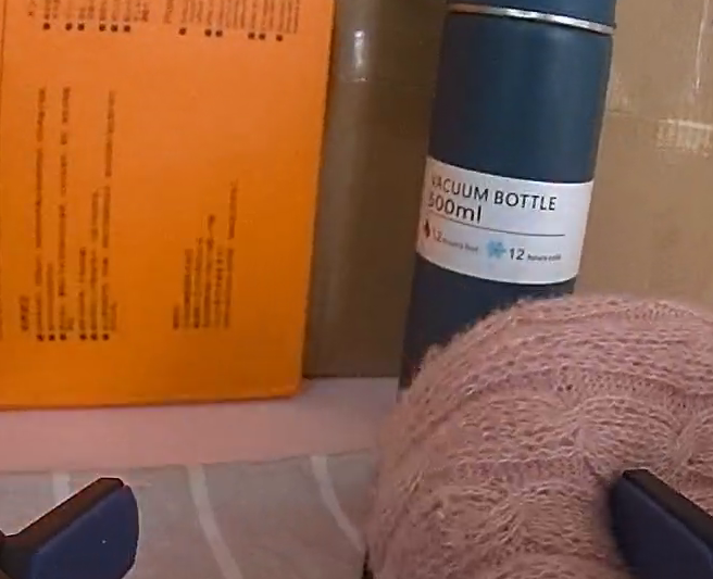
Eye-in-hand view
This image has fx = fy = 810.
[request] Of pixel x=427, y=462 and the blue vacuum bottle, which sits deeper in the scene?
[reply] The blue vacuum bottle.
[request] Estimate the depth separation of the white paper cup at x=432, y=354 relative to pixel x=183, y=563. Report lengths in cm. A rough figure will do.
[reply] Can't see any white paper cup.
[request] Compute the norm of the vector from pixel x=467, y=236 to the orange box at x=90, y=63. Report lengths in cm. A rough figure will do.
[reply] 15 centimeters.
